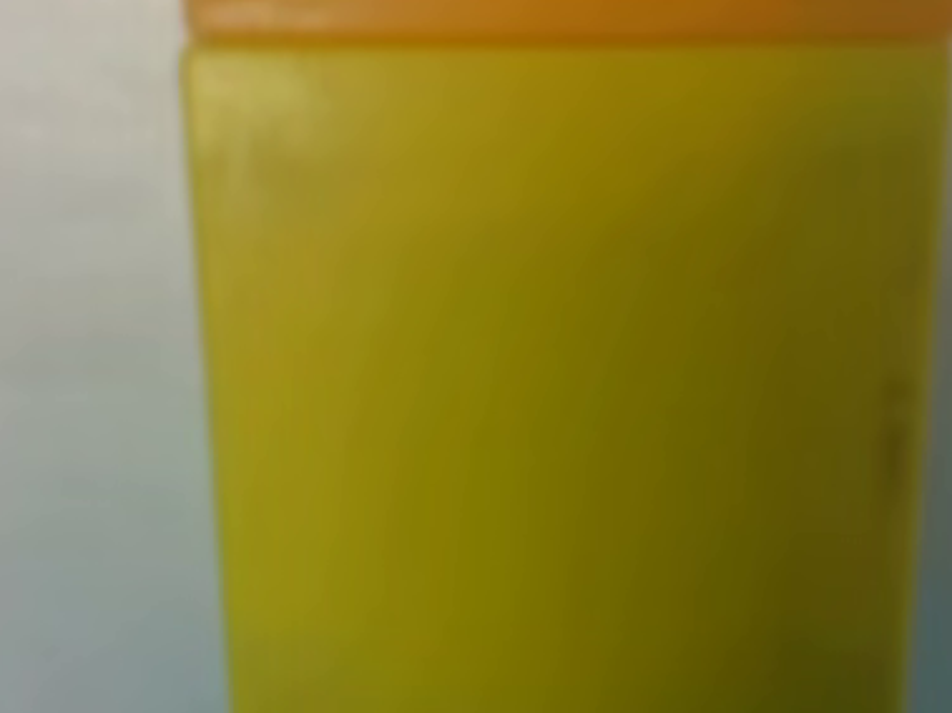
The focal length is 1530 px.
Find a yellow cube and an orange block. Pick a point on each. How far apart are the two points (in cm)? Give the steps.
Yellow cube: at (568, 317), depth ≈ 9.6 cm
Orange block: at (837, 11), depth ≈ 9.2 cm
Gap across the image ≈ 2.3 cm
Depth gap = 9.6 - 9.2 = 0.4 cm
Total distance = √(gap across the image² + depth gap²) = √(2.3² + 0.4²) = 2.3 cm
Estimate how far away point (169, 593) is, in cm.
13.3
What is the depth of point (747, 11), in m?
0.092
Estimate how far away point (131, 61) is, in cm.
12.2
